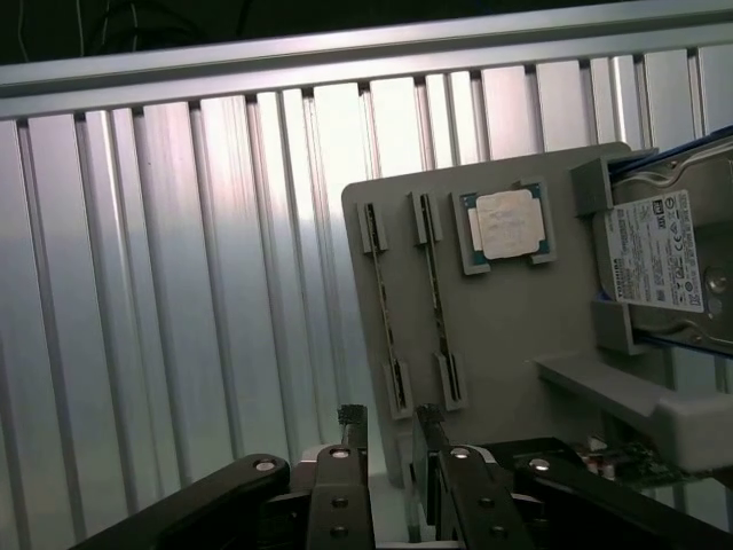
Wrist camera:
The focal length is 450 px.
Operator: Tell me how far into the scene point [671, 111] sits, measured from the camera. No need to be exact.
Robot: I'd estimate 32cm.
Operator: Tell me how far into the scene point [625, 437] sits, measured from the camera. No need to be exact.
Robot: I'd estimate 30cm.
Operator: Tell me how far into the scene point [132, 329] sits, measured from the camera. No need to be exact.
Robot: I'd estimate 31cm.
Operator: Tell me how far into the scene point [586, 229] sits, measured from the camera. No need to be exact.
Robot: I'd estimate 31cm.
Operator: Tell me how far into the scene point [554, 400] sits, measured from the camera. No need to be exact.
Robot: I'd estimate 31cm.
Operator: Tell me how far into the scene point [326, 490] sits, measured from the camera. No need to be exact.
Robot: I'd estimate 9cm.
